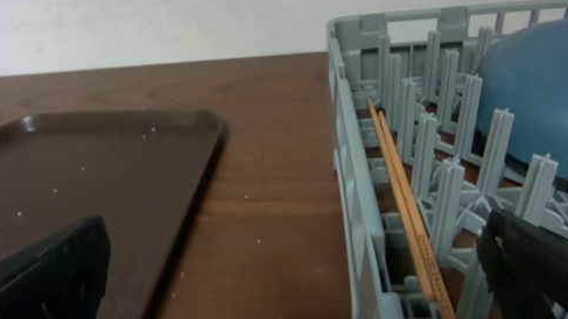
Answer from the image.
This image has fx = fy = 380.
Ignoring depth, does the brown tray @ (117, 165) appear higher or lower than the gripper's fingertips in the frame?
higher

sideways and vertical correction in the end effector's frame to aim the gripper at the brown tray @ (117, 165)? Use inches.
left 7.3 and down 6.0

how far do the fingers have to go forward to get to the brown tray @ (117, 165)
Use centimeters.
26.7

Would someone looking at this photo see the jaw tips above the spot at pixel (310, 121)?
no

